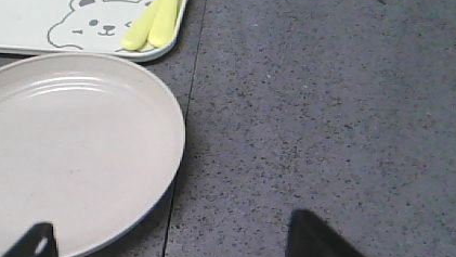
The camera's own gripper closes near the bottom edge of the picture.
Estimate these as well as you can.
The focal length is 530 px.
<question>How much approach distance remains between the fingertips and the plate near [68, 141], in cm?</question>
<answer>27.4 centimetres</answer>
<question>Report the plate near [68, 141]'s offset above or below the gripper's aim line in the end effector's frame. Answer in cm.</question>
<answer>down: 9.3 centimetres</answer>
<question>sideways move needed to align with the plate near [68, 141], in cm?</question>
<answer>left: 7.7 centimetres</answer>
